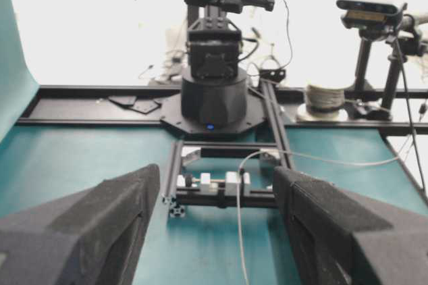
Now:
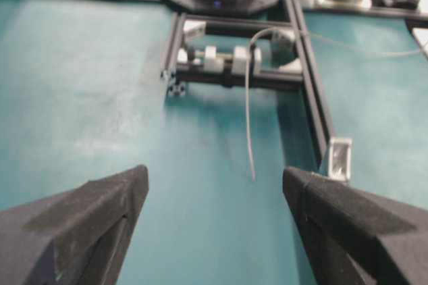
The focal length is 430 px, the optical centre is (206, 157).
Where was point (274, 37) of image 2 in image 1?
[261, 156]
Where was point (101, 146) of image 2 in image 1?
hidden
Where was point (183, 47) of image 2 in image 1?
[181, 172]
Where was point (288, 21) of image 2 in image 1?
[273, 141]
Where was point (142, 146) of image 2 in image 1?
[147, 268]
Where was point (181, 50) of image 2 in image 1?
[179, 177]
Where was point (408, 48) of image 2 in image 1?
[383, 156]
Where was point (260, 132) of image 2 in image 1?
[253, 249]
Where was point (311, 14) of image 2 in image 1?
[293, 130]
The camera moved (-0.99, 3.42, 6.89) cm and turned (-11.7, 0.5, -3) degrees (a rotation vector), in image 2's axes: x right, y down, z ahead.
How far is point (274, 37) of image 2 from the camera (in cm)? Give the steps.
Same point in image 1: (261, 156)
Lens distortion: small
With the camera's turn undone = (261, 156) rotated by (11.7, -0.5, 3) degrees = (261, 70)
Shift in y = 70 − 37 = 33 px
Pixels from centre = 70 − 157 = -87 px
Depth = (focal length × move down − pixels from centre × move ahead) ÷ shift = (430 × 3.42 − (-87) × 6.89) ÷ 33 = (1470.6 − (-599.43)) ÷ 33 = 2070.03 ÷ 33 = 62.7 cm
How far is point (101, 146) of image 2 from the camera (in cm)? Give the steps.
Same point in image 1: hidden, so can't triangulate
Depth by eye ≈ 44.7 cm
